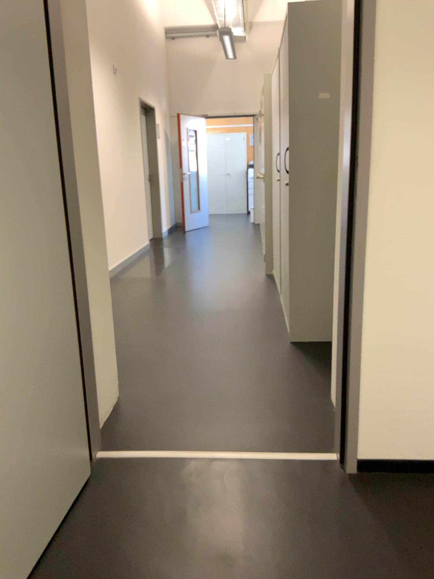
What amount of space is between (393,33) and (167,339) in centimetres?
220

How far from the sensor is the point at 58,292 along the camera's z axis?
147cm

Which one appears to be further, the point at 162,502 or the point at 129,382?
the point at 129,382

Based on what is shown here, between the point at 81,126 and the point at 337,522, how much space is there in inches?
63.7

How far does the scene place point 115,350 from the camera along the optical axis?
293 centimetres

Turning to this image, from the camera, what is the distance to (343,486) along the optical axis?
161 cm

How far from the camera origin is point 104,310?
2.11m

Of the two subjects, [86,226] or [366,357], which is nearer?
[366,357]

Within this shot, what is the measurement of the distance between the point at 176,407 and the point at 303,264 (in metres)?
1.18

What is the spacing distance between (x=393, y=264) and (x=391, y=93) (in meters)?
0.51

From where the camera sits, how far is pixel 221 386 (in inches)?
94.1

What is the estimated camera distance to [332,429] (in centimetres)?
191

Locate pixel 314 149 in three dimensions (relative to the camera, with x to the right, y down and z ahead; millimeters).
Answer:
(547, -745, 2705)

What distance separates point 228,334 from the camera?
3.16 meters

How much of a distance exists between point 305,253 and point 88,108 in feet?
4.88

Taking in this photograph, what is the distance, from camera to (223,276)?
4.80 metres

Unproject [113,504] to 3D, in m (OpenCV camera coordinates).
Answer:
(-0.33, 0.71, 1.56)

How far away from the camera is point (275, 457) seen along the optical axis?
1.78 m

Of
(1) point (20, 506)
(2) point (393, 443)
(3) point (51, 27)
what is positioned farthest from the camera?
(2) point (393, 443)

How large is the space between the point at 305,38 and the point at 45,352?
2170 millimetres

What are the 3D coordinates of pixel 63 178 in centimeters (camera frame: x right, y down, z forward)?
(-50, -34, 159)

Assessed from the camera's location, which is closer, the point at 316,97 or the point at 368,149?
the point at 368,149

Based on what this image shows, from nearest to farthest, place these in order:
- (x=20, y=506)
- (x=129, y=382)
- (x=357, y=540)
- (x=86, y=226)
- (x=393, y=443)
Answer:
1. (x=20, y=506)
2. (x=357, y=540)
3. (x=393, y=443)
4. (x=86, y=226)
5. (x=129, y=382)
